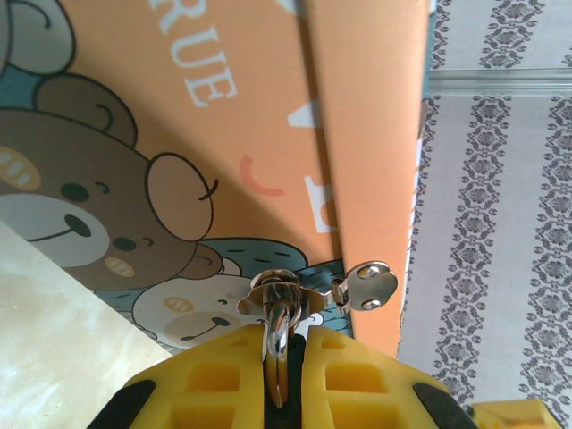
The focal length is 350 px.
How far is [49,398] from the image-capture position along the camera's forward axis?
137 mm

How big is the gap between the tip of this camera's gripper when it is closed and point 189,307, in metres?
0.03

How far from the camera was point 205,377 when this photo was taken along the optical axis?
7.2 centimetres

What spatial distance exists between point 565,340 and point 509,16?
0.55m

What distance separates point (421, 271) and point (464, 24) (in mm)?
453

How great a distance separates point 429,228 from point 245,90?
28.39 inches

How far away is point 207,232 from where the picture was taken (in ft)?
0.23

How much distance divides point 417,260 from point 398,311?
0.65m

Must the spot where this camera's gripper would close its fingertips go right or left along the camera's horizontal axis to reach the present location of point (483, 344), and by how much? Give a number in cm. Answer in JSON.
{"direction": "right", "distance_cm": 36.2}

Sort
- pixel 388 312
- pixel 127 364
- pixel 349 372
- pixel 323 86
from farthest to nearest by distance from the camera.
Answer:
1. pixel 127 364
2. pixel 388 312
3. pixel 349 372
4. pixel 323 86

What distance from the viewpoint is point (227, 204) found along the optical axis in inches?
2.48

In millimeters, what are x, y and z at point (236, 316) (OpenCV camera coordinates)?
(-12, 27, 95)

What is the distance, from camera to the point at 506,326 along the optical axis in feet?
2.02

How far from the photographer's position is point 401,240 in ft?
0.23

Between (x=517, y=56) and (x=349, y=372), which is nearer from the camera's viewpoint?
(x=349, y=372)

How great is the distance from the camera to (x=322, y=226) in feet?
0.22

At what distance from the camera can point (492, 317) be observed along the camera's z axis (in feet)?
2.06

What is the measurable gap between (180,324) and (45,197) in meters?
0.05

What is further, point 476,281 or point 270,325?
point 476,281

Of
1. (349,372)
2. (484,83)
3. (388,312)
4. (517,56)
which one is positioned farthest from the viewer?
(484,83)

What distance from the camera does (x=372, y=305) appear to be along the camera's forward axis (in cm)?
8.8

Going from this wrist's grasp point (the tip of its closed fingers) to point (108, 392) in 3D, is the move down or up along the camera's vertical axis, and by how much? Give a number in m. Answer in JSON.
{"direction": "down", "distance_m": 0.049}

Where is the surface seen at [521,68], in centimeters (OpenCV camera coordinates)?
(46.9, -29.0, 67.5)

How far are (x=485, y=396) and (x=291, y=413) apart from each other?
698 millimetres

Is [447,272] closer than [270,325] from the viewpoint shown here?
No

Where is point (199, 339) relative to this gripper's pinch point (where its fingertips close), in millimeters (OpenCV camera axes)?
(-25, 2, 10)

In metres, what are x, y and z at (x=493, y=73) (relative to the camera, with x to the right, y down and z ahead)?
(0.430, -0.289, 0.699)
